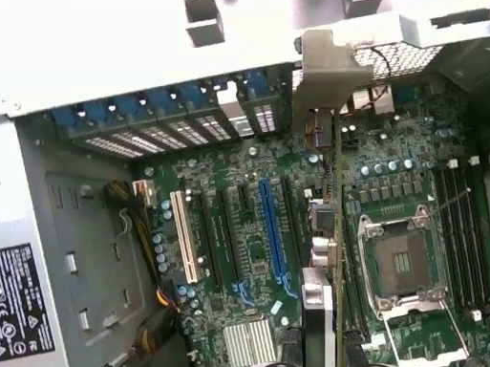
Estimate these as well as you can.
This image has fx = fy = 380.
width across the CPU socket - 7.6 centimeters
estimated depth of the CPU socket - 36.1 centimeters
